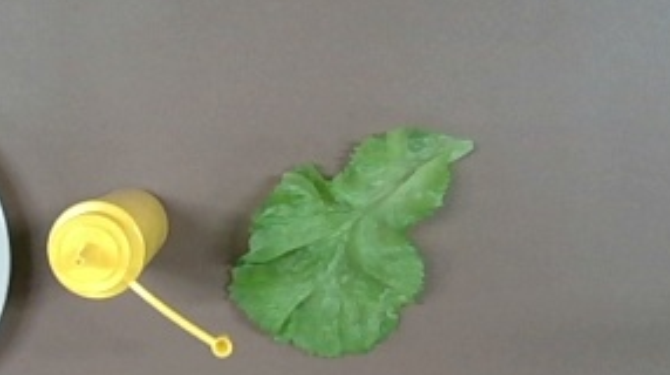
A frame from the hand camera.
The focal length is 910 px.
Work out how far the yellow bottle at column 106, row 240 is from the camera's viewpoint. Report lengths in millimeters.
435 mm

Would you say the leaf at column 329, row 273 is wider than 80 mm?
yes

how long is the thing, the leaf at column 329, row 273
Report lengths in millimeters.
145 mm

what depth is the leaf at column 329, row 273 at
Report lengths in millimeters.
578 mm

